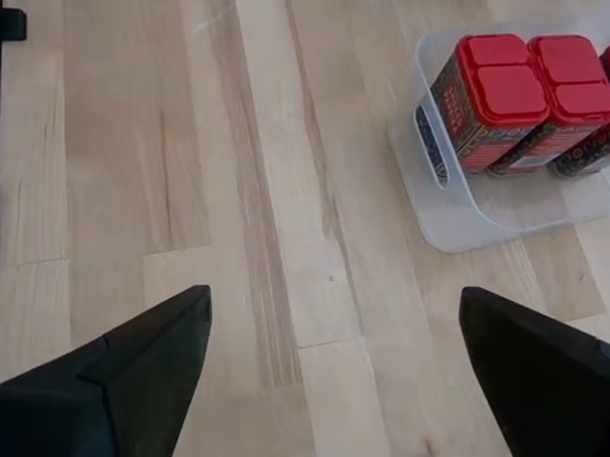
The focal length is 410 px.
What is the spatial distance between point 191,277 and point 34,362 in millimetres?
107

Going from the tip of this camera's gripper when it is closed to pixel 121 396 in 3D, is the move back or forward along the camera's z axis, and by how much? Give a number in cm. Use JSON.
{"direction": "back", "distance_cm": 4.9}

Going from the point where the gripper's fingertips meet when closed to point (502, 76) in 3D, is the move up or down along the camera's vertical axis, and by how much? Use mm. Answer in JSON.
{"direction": "up", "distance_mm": 111}

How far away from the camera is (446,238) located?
1.018ft

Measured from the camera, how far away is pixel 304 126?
0.32 m

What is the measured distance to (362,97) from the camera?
338 mm

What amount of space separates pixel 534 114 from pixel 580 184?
0.13 m

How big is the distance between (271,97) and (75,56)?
156mm

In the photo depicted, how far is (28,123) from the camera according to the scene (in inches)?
11.57

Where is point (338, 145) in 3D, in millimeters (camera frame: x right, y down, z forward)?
(26, -65, 322)

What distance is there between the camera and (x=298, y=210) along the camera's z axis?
301 mm

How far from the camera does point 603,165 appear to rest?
0.32 metres

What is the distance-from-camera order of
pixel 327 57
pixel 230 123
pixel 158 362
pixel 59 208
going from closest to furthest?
pixel 158 362 < pixel 59 208 < pixel 230 123 < pixel 327 57

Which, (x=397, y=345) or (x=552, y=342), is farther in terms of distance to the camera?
(x=397, y=345)

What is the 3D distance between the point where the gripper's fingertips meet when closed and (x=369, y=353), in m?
0.18

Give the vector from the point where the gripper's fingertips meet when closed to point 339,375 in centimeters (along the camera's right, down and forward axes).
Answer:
(1.5, 7.8, 16.1)

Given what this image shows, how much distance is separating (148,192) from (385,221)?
0.17 metres

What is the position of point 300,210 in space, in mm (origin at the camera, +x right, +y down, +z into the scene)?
(-3, -13, 302)

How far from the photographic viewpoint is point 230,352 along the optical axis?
0.27 meters

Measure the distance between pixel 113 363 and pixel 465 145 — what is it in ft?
0.85

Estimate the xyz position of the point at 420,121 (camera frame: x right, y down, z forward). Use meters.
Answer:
(0.088, -0.082, 0.316)

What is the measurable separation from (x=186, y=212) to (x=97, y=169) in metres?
0.07

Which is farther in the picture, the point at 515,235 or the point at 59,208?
the point at 515,235

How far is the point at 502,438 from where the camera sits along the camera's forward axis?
0.27 metres

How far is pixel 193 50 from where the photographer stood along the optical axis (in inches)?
13.01

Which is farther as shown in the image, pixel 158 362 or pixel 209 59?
pixel 209 59

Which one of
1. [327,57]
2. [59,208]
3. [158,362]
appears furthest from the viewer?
[327,57]
